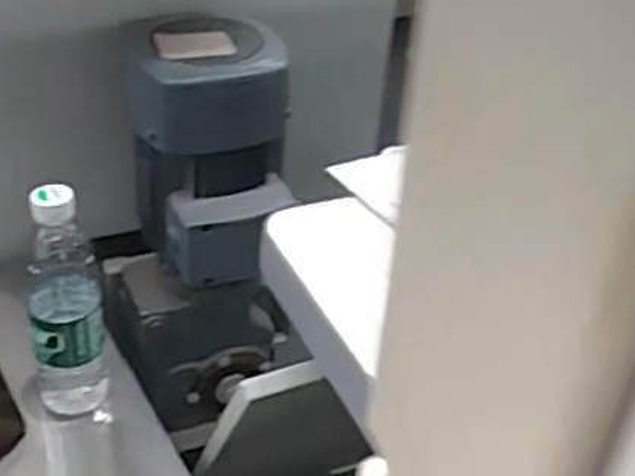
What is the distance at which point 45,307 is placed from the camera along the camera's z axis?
30.95 inches

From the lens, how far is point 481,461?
0.116 m

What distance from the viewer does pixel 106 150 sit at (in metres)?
0.999

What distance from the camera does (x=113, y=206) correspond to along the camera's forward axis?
1.100 m

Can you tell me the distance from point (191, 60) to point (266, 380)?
296 mm

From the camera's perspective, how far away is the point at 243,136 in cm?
81.2

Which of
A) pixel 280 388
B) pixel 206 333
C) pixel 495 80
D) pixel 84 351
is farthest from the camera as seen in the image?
pixel 206 333

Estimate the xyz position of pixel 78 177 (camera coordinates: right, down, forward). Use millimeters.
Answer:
(-287, -72, 1055)

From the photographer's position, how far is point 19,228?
115.4 centimetres

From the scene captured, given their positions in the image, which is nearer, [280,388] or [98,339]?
[280,388]

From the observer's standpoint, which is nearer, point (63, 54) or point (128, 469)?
point (128, 469)

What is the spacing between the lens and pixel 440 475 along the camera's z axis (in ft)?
0.422

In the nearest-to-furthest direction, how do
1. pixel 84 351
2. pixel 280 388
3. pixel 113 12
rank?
pixel 280 388 < pixel 84 351 < pixel 113 12

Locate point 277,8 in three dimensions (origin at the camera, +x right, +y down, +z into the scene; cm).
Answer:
(-4.2, -23.6, 91.0)

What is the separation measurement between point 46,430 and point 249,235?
261mm

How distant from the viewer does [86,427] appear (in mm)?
817

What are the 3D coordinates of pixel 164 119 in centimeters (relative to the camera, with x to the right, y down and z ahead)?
(-13.9, -10.7, 79.6)

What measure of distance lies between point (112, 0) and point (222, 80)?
0.154 metres

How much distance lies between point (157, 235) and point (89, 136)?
0.145 meters

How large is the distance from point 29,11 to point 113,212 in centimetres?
34.7

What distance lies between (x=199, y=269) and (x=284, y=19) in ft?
0.952

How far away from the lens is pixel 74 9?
836mm

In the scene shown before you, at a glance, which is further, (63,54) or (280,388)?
(63,54)
